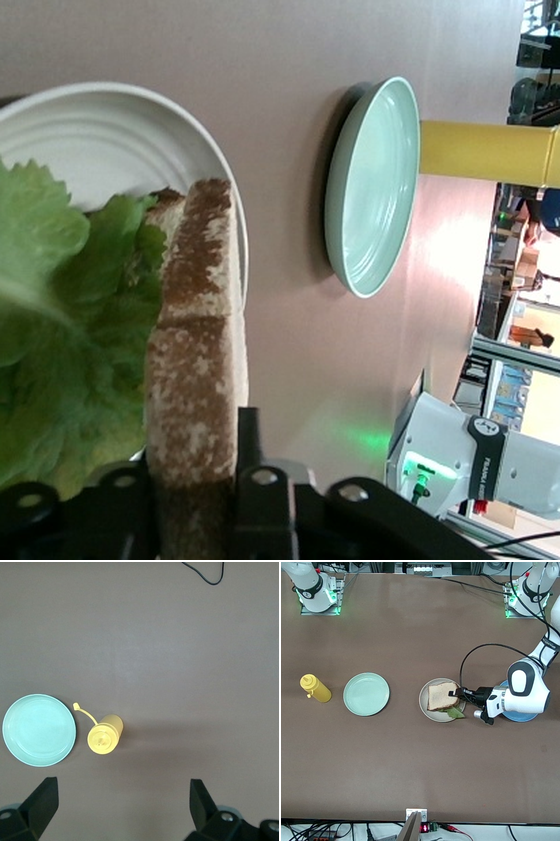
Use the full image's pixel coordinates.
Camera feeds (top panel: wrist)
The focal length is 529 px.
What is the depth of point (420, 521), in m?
0.101
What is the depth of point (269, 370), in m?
0.401
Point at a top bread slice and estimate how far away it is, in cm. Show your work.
Position in the image: (196, 355)
Endpoints: (145, 368), (235, 369)
Span in the image = √((235 - 145)² + (369 - 368)²) = 90 px
Actual span ≈ 2.0 cm
Depth = focal length × actual span / span in the image = 529 × 2.0 / 90 = 11.8 cm
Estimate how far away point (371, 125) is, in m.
0.481
